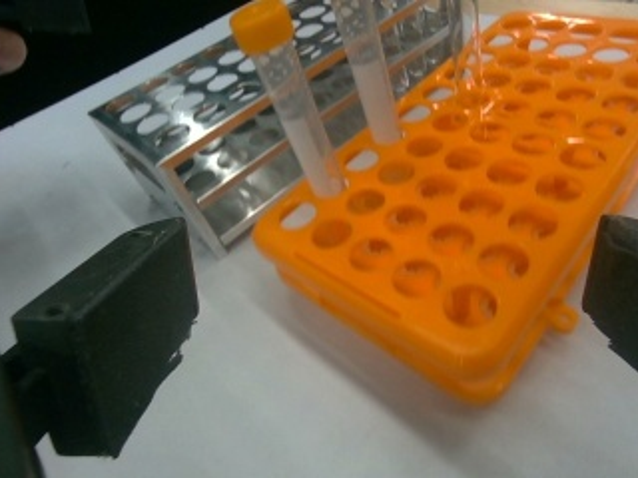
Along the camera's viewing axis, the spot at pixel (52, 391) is 6.5 centimetres out.
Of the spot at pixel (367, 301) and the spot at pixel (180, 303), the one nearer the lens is the spot at pixel (180, 303).
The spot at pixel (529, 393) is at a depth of 16.4 centimetres.
